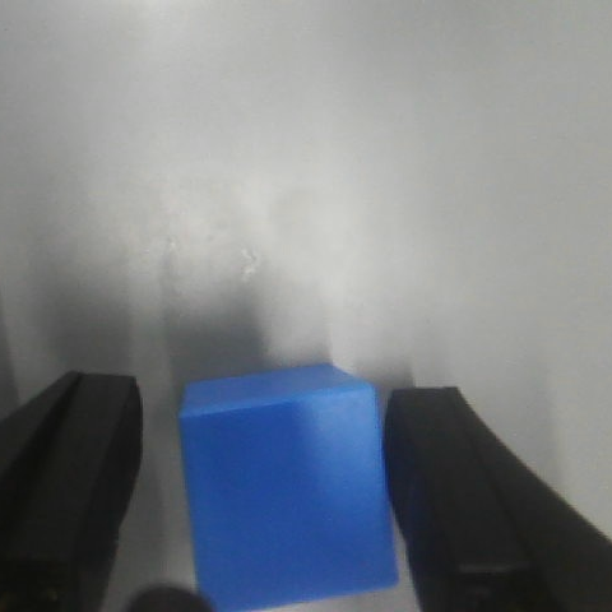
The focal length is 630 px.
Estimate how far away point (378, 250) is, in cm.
14.0
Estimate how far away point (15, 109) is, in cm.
13.6
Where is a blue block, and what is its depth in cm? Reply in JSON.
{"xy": [287, 491], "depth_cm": 10.9}
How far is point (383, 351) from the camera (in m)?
0.14
